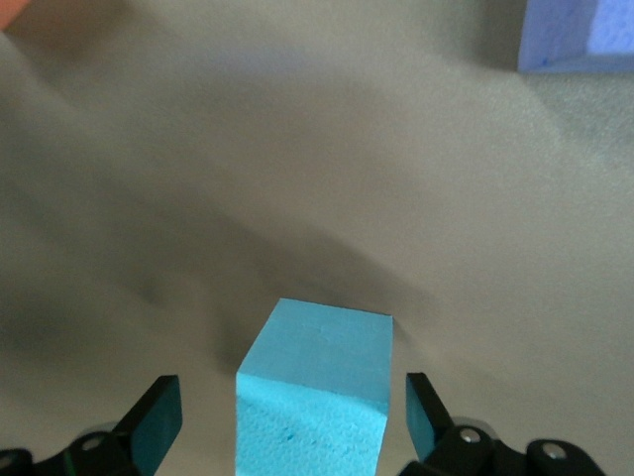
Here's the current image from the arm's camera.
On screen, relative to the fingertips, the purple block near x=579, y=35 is higher.
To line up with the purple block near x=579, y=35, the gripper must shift right.
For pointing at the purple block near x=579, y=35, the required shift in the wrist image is up.
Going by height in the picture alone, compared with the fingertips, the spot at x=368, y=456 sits lower.
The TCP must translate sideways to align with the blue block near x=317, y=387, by 0.4 inches to the right.
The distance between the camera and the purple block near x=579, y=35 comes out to 3.7 inches.
